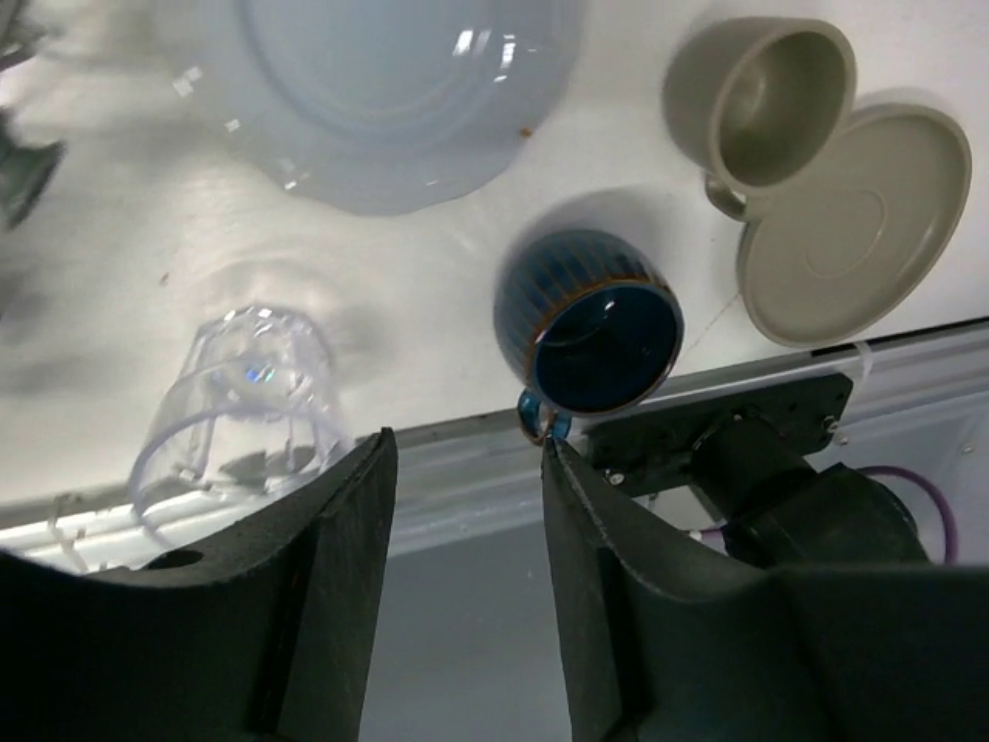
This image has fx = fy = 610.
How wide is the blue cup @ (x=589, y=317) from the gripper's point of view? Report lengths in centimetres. 8.2
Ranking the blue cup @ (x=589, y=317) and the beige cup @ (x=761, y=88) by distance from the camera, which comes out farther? blue cup
